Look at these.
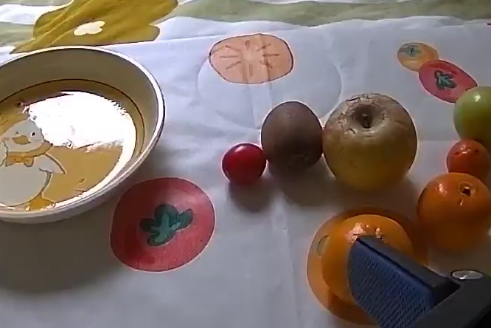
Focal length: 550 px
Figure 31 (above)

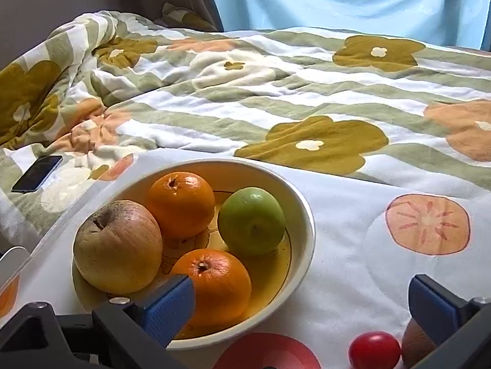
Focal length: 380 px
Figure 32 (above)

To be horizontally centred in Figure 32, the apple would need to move right.
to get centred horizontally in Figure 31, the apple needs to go left.
